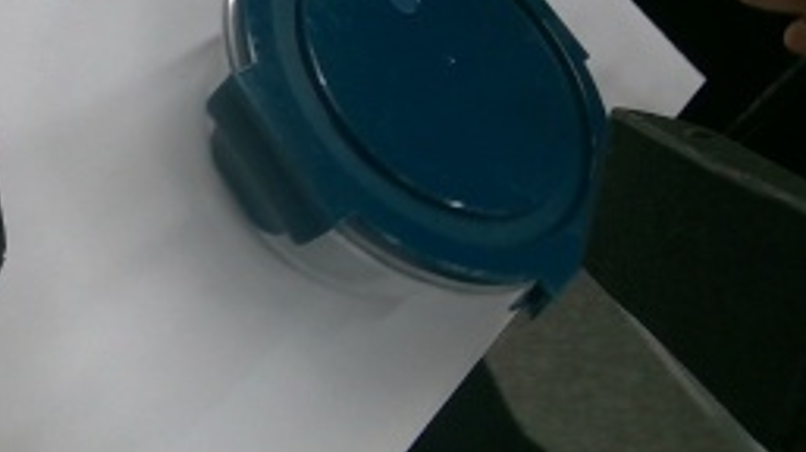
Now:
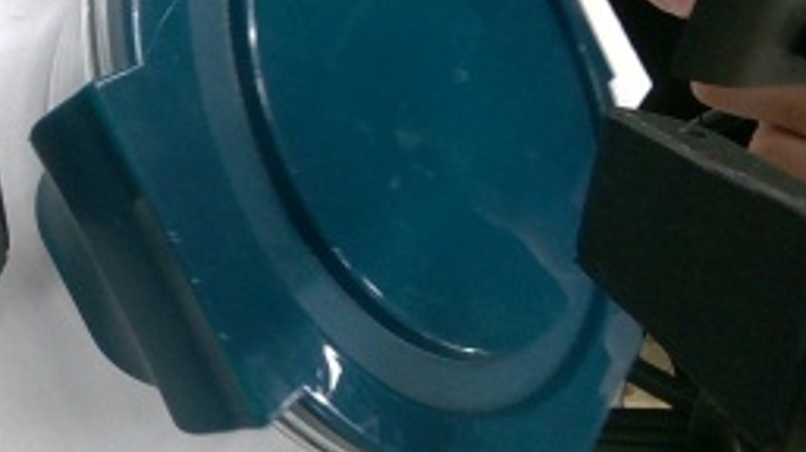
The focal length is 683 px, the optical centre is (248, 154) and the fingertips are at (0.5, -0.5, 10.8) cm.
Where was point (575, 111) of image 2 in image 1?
[549, 68]
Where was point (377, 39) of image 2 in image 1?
[388, 46]
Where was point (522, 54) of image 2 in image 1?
[496, 45]
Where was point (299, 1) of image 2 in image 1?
[337, 31]
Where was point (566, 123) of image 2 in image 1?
[542, 78]
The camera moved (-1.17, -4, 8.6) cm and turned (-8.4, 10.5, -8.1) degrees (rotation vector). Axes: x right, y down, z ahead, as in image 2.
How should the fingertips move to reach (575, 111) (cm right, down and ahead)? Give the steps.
In image 1: (549, 68)
Lens distortion: small
Without the rotation = (549, 68) rotated by (8.4, -10.5, 8.1) degrees = (430, 6)
Shift in x = 430 - 575 = -145 px
Pixels from centre = 430 - 248 = 182 px
Depth = (focal length * move right - pixels from centre * move ahead) / shift = (683 * (-1.17) - 182 * 8.6) / (-145) = (-799.11 - 1565.2) / (-145) = -2364.31 / (-145) = 16.3 cm
Right of the camera = (x - centre x) * depth / focal length = (575 - 248) * 16.3 / 683 = 7.8 cm
Down from the camera = (y - centre y) * depth / focal length = (111 - 154) * 16.3 / 683 = -1.0 cm
From the fingertips = (right, down, depth) - fingertips = (7.8, -1.0, 16.3) - (0.5, -0.5, 10.8) = (7.3, -0.5, 5.5) cm
Between the fingers? no
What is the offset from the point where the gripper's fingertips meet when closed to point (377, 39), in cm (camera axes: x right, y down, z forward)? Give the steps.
In image 1: (388, 46)
Lens distortion: small
Without the rotation = (388, 46) rotated by (8.4, -10.5, 8.1) degrees = (285, -44)
Shift in x = 285 - 377 = -92 px
Pixels from centre = 285 - 248 = 37 px
Depth = (focal length * move right - pixels from centre * move ahead) / shift = (683 * (-1.17) - 37 * 8.6) / (-92) = (-799.11 - 318.2) / (-92) = -1117.31 / (-92) = 12.1 cm
Right of the camera = (x - centre x) * depth / focal length = (377 - 248) * 12.1 / 683 = 2.3 cm
Down from the camera = (y - centre y) * depth / focal length = (39 - 154) * 12.1 / 683 = -2.0 cm
From the fingertips = (right, down, depth) - fingertips = (2.3, -2.0, 12.1) - (0.5, -0.5, 10.8) = (1.8, -1.5, 1.3) cm
Between the fingers? no
